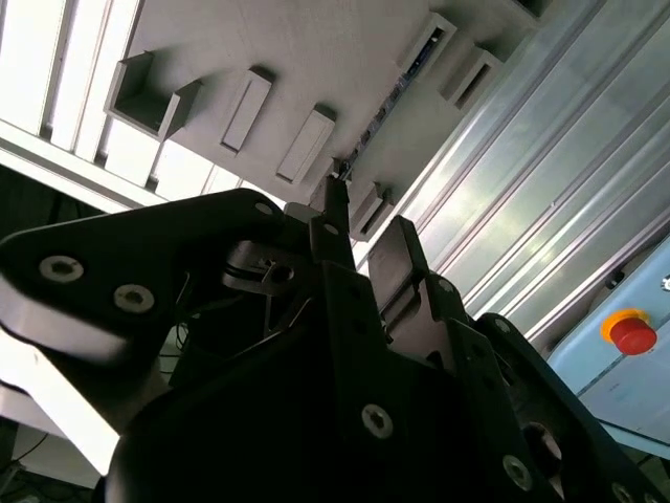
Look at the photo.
[request] which one is more distant pixel <586, 357> or the ram at pixel <393, 96>
[reply] Pixel <586, 357>.
[request] what depth is the red button at pixel <630, 332> at
[metres]
[reply] 0.316 m.
[request] Judging by depth only, is pixel <565, 175> nearer to the viewer than pixel <327, 221>?
[reply] No.
[request] Is pixel <347, 355> located more distant from the camera compared to pixel <149, 28>?
[reply] No.
[request] Let me know the depth of pixel <472, 304>. [metres]
[reply] 0.371 m.
